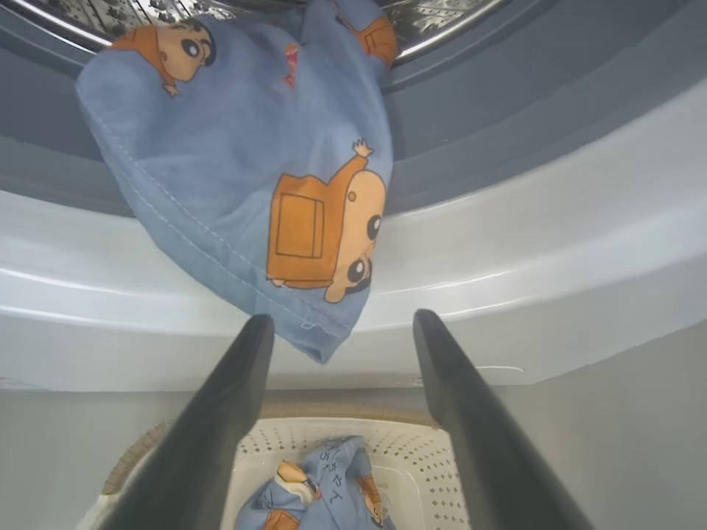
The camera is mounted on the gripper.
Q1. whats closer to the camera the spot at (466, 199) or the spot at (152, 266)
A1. The spot at (466, 199) is in front.

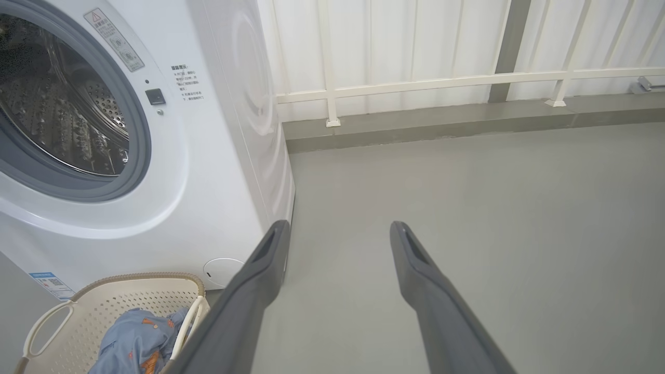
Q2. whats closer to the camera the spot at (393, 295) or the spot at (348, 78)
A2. The spot at (393, 295) is in front.

